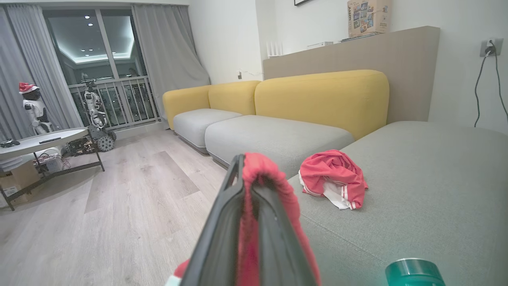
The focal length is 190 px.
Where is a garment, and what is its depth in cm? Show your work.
Location: (333, 176)
Endpoints: (326, 197), (346, 154)
Apparent span = √((346 - 326)² + (197 - 154)²) = 47 px
Real span ≈ 13.6 cm
Distance = focal length × real span / apparent span = 190 × 13.6 / 47 = 55.0 cm
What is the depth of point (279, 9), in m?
2.301
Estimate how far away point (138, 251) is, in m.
0.906
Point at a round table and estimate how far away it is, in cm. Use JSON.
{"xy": [39, 140], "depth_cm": 144.5}
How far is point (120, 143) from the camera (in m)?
2.908
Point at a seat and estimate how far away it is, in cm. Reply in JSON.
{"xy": [416, 191], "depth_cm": 52.3}
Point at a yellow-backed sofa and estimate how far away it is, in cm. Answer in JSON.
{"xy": [317, 95], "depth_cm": 139.1}
